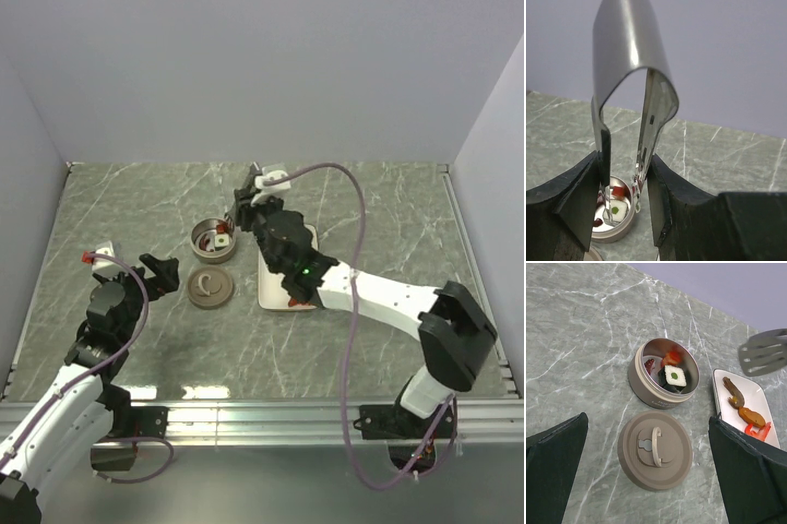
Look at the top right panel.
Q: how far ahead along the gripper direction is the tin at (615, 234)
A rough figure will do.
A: 1 cm.
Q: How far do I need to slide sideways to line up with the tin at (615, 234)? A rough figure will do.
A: 2 cm left.
